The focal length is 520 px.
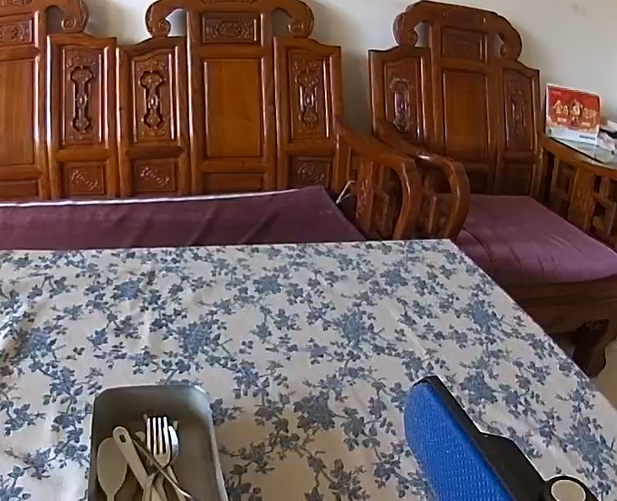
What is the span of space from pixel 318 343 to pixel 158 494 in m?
0.340

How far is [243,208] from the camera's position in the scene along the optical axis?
1.466 m

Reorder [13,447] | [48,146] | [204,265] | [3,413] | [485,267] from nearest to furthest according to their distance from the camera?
[13,447]
[3,413]
[204,265]
[485,267]
[48,146]

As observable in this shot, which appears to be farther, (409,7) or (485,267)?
(409,7)

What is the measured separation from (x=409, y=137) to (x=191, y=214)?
0.781 meters

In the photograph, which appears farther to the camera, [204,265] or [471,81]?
[471,81]

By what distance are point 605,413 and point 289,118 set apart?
125.5 centimetres

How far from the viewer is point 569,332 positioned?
145.4 centimetres

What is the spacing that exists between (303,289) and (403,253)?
0.262 m

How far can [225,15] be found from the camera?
1.465m

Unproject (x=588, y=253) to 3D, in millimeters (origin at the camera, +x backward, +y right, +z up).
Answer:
(-1344, 821, -11)

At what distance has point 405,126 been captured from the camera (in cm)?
168.7

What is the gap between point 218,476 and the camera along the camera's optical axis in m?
0.434

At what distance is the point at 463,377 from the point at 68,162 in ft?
4.256

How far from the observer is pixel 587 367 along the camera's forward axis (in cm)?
147.2

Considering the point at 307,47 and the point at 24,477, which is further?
the point at 307,47

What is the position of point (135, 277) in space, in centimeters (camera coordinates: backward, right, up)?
(-83.8, -29.1, -4.7)

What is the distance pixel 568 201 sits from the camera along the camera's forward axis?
1652mm

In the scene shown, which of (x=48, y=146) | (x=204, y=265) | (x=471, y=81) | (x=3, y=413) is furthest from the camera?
(x=471, y=81)

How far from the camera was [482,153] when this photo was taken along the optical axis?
176.1cm

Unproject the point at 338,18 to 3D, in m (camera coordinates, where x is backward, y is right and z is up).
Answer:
(-1.591, 0.126, 0.759)

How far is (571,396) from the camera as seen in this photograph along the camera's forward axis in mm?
649

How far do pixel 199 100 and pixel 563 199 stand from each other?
128.7cm
